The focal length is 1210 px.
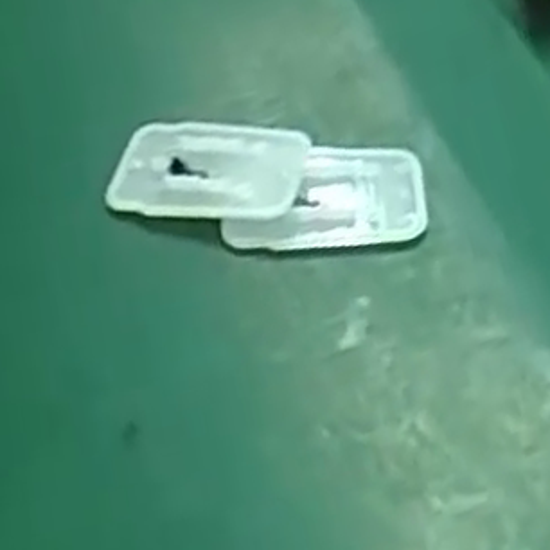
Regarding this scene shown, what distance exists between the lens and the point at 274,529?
358 mm

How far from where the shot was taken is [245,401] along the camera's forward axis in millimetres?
380

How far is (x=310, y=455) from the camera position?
369 mm

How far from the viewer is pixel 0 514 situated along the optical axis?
368mm

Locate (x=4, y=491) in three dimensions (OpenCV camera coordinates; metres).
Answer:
(-0.083, 0.066, 0.371)

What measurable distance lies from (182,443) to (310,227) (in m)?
0.090

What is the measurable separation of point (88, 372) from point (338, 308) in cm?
8.3

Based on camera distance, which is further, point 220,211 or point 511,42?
point 511,42

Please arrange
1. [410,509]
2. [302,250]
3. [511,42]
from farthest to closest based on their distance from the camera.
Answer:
[511,42] > [302,250] > [410,509]

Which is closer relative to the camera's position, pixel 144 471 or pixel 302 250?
pixel 144 471

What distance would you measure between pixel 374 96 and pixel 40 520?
199 mm

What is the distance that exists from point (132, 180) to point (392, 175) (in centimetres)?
9.4

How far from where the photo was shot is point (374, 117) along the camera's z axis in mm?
447

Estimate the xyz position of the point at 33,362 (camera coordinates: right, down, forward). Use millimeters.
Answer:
(-78, 28, 388)

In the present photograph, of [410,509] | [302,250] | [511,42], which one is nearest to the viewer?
[410,509]

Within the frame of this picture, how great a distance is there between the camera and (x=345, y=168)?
1.414 feet

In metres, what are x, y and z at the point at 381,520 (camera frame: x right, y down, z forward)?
(0.030, 0.070, 0.355)

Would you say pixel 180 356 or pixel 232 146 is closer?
pixel 180 356

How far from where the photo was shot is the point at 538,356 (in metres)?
0.383

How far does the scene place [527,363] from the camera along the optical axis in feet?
1.254

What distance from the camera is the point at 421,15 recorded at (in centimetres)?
47.3

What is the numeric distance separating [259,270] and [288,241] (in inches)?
0.56

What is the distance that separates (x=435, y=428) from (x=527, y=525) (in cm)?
3.8
